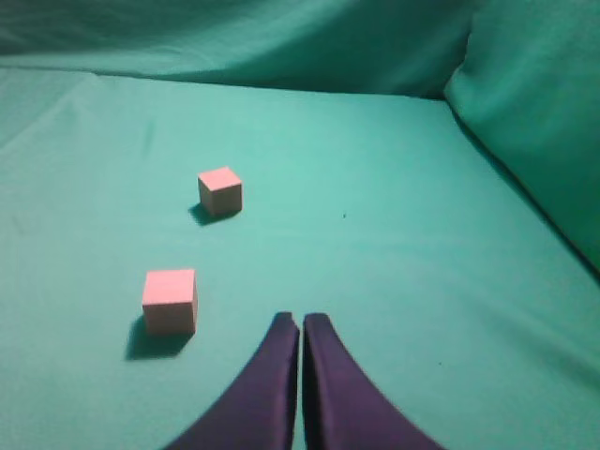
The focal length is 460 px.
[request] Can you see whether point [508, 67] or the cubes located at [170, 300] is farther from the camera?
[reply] The more distant is point [508, 67].
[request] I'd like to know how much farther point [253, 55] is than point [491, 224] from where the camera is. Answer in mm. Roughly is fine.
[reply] It's 228mm deeper.
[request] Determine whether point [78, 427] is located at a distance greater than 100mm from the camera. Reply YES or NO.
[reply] YES
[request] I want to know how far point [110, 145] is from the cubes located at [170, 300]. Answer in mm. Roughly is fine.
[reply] roughly 270mm
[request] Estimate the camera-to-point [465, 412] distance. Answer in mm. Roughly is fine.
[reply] Depth: 262mm.
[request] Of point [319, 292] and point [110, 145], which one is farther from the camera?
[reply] It would be point [110, 145].
